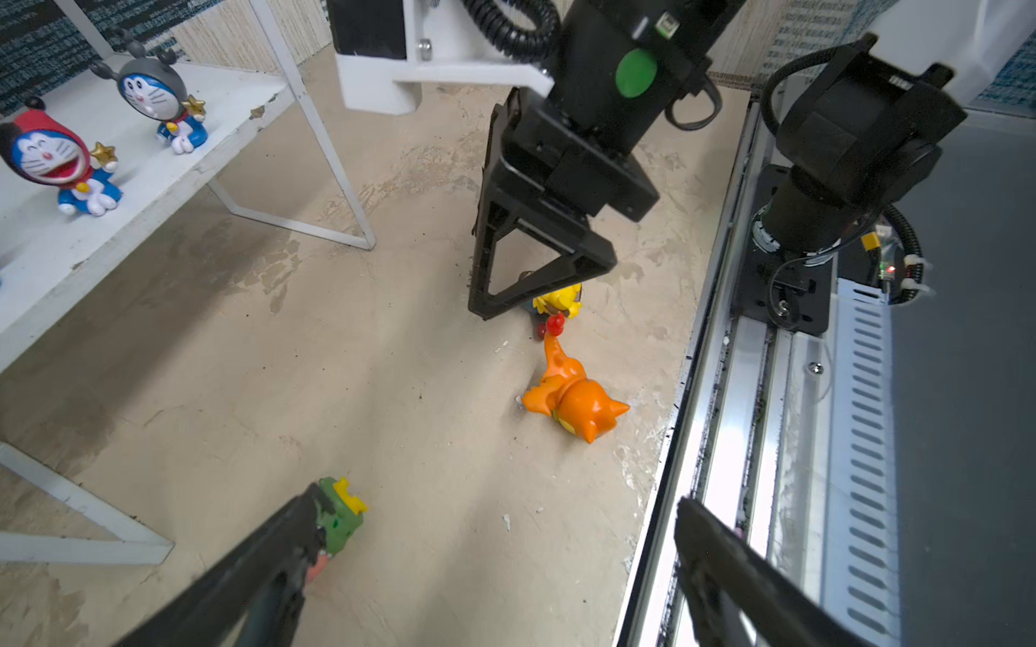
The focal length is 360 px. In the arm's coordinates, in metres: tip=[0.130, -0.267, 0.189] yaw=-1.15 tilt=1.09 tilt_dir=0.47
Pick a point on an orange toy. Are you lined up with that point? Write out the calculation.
Orange toy: at (578, 400)
Spot straight below the gripper: (520, 562)
Gap right in the picture ≈ 0.046 m
Gap up in the picture ≈ 0.086 m
Picture right, in the arm's axes = (cos(yaw), sin(yaw)) = (cos(-1.15), sin(-1.15)) = (0.408, -0.913)
Picture up, in the arm's axes = (-sin(yaw), cos(yaw)) = (0.913, 0.408)
Move = gap right × picture right + gap up × picture up = 0.046 × (0.408, -0.913) + 0.086 × (0.913, 0.408) = (0.097, -0.007) m
Target = tip + move = (0.130, -0.267) + (0.097, -0.007) = (0.227, -0.274) m
Distance to move = √(0.097² + (-0.007)²) = 0.097 m
Lined up (within 0.02 m)? 0.097 ≥ 0.02, so no
